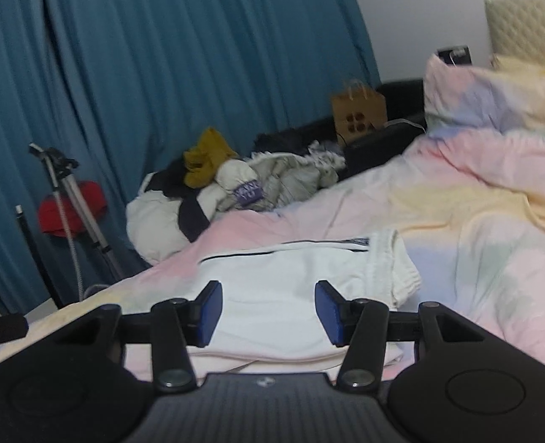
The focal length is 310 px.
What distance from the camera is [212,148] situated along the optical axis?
52.11 inches

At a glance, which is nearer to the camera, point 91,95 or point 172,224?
point 172,224

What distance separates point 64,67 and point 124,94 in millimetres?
399

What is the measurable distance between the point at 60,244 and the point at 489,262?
1845 millimetres

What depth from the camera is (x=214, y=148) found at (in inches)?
52.07

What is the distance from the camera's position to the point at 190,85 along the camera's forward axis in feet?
4.88

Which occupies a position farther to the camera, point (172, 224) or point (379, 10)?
point (379, 10)

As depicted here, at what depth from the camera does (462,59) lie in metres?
1.05

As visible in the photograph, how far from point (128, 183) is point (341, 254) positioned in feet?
4.64

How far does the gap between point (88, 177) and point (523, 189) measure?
1765 millimetres

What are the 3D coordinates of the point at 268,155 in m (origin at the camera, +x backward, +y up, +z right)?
(-1.284, 0.273, -0.016)

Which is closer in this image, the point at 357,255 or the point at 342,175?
the point at 357,255

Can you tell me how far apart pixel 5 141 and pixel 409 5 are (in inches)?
89.09

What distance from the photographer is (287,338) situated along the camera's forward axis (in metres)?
0.36

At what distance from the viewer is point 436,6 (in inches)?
41.86

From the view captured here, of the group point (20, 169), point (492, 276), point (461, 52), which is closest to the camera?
point (492, 276)

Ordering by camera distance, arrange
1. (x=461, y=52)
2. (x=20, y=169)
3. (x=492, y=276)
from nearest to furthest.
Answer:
(x=492, y=276), (x=461, y=52), (x=20, y=169)

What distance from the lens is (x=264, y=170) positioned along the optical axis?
1232mm

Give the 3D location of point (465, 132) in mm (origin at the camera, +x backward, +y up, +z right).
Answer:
(-705, 237, 522)

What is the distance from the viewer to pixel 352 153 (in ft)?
3.66

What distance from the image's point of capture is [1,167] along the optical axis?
1230 millimetres

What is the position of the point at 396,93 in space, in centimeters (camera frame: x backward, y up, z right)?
(-147.3, 67.1, 65.8)

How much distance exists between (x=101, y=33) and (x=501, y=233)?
1798 millimetres
